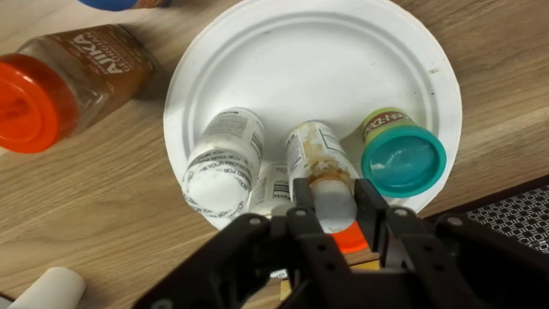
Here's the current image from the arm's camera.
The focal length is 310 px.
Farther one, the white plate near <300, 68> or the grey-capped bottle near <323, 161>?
the white plate
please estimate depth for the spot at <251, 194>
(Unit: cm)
24.1 cm
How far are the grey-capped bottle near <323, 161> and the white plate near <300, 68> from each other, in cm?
8.0 cm
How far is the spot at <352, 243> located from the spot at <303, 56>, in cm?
13.9 cm
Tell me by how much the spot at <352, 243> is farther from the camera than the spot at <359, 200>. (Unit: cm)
7.1 cm
